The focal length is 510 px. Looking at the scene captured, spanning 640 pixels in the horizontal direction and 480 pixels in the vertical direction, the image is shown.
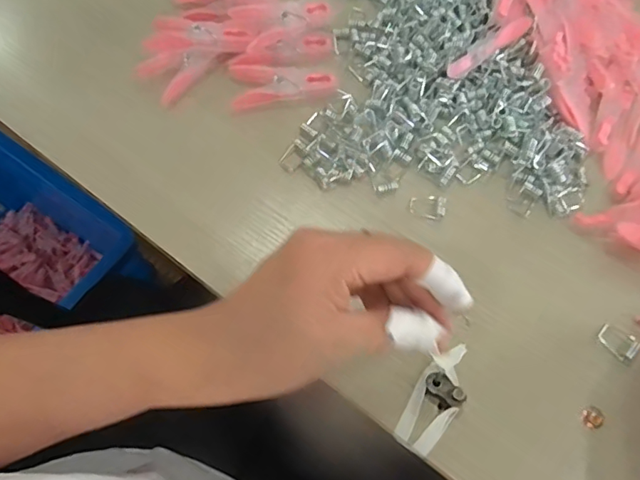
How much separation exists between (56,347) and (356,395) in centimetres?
15.7

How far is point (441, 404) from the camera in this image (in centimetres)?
28.7

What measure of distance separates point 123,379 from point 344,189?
18.2cm

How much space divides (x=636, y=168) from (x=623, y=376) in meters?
0.143

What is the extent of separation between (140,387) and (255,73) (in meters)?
0.234

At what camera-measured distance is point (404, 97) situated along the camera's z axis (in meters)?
0.364

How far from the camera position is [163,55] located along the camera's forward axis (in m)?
0.367

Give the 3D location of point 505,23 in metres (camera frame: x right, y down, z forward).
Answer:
(0.133, -0.156, 0.366)

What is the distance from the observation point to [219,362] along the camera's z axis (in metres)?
0.226

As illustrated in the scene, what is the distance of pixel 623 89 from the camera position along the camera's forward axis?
0.374m

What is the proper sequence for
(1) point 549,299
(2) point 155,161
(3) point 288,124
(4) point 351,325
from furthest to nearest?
(2) point 155,161 → (3) point 288,124 → (1) point 549,299 → (4) point 351,325

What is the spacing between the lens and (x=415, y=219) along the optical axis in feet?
1.119

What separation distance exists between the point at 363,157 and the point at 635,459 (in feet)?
0.779

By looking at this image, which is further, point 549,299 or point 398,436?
point 549,299

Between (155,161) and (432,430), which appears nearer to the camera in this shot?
(432,430)

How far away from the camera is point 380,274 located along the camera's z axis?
22.7cm

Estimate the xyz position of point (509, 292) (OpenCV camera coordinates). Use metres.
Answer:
(0.124, 0.034, 0.332)

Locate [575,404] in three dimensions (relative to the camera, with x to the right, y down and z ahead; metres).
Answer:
(0.148, 0.095, 0.295)

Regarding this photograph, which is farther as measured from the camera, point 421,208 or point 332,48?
point 332,48

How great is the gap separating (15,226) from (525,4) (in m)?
1.031

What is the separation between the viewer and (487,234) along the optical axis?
0.341 metres

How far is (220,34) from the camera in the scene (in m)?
0.366

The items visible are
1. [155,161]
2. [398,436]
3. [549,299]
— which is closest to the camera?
[398,436]
